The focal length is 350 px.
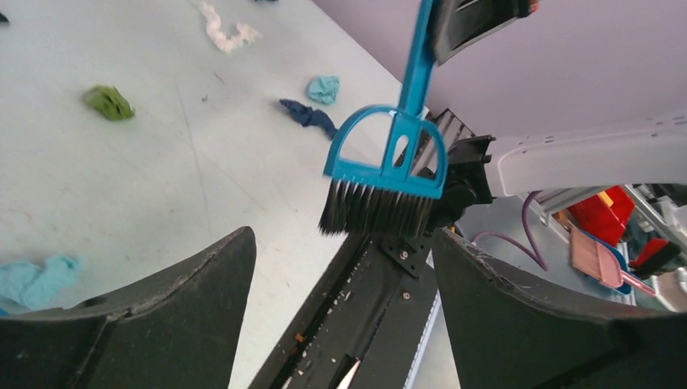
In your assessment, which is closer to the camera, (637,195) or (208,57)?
(208,57)

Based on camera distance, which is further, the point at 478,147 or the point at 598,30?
the point at 598,30

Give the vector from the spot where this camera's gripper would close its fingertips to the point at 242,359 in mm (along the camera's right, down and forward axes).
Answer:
(-94, 135, 173)

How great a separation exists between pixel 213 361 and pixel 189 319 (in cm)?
2.4

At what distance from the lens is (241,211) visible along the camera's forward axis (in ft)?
1.289

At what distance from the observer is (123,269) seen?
308 millimetres

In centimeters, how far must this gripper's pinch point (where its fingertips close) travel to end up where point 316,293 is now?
26.5

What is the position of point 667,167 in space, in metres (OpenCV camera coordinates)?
(0.290, -0.026, 0.310)

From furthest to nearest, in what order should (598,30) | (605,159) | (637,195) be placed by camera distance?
1. (637,195)
2. (598,30)
3. (605,159)

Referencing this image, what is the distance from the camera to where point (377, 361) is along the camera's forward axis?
38.5 centimetres

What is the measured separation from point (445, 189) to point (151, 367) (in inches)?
15.08

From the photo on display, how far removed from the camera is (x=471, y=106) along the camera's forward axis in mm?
718

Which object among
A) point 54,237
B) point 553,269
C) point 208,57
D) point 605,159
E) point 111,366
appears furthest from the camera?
point 553,269

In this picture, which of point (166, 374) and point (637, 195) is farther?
point (637, 195)

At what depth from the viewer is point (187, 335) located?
88mm

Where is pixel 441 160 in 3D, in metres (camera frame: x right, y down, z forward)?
(0.068, -0.025, 0.244)

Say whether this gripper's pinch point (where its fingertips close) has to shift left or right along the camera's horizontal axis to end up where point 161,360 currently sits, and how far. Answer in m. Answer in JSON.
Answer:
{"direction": "left", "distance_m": 0.039}

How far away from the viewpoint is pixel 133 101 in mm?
388

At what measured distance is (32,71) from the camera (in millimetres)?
348

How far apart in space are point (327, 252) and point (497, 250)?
33.5 centimetres

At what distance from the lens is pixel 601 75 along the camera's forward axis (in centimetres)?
58.9

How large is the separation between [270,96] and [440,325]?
39.4cm

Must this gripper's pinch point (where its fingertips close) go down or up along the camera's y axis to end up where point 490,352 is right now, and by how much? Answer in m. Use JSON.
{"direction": "down", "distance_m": 0.022}

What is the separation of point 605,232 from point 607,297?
14.2 cm

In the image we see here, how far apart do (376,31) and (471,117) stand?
0.267 meters

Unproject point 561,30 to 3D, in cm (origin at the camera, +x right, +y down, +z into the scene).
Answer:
(36.1, -27.6, 57.5)

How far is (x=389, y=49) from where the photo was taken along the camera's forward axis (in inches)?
28.29
